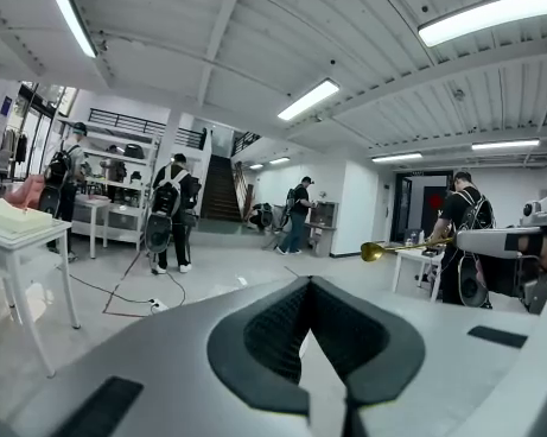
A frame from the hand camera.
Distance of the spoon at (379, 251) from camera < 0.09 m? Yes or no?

no

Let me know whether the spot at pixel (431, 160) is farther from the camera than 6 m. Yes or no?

no

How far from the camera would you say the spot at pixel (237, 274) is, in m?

2.72 m

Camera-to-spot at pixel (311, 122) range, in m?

3.08 m

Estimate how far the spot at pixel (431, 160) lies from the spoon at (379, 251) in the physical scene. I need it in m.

5.07 m

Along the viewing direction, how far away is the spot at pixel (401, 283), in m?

2.62 m

